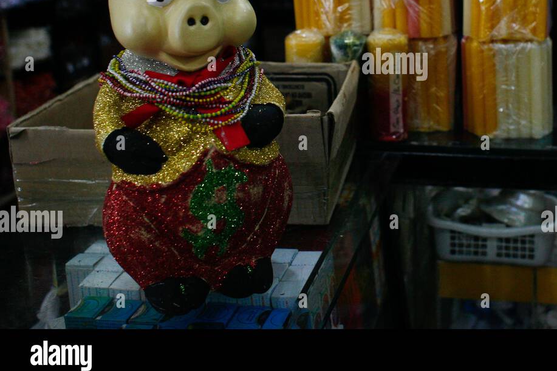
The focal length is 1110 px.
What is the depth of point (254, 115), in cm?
106.2
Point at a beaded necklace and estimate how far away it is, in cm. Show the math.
Location: (195, 96)
Edges: (99, 81), (253, 94)
Size in pixels = √((253 - 99)² + (94 - 81)²) = 155 px
Real size ≈ 14.7 cm
Depth = focal length × real size / size in pixels = 1110 × 14.7 / 155 = 105.3 cm
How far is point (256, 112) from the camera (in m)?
1.067
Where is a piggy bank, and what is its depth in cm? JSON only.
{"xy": [189, 94], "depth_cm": 104.9}
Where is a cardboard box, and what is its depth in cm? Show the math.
Location: (86, 172)
Edges: (13, 162), (351, 129)
Size in pixels = √((351 - 13)² + (162 - 129)²) = 340 px
Real size ≈ 38.9 cm
Depth = focal length × real size / size in pixels = 1110 × 38.9 / 340 = 127.0 cm
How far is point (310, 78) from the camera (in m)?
1.441
